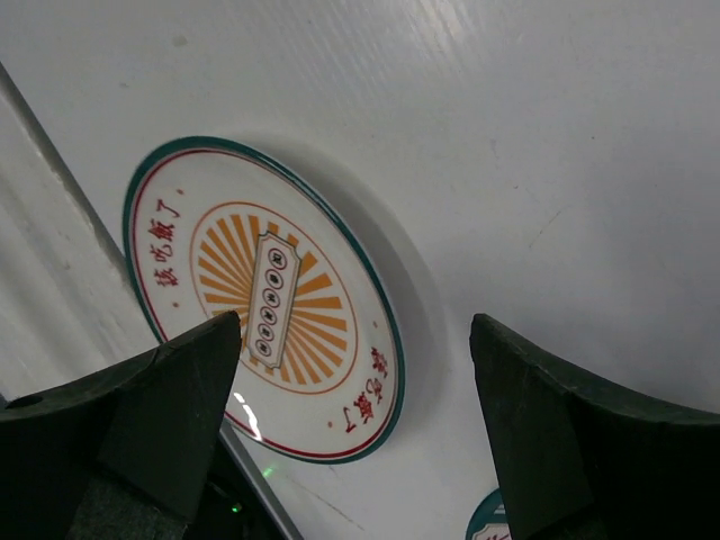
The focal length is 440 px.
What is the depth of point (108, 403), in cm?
7.6
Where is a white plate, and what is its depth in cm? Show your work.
Pixel: (226, 231)
Endpoints: (145, 160), (388, 435)
Apparent span = √((388 - 145)² + (435 - 160)²) = 367 px
Real span ≈ 19.3 cm
Distance from the camera = focal length · real span / apparent span = 440 · 19.3 / 367 = 23.1 cm
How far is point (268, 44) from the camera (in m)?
0.19
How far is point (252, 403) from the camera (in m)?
0.31
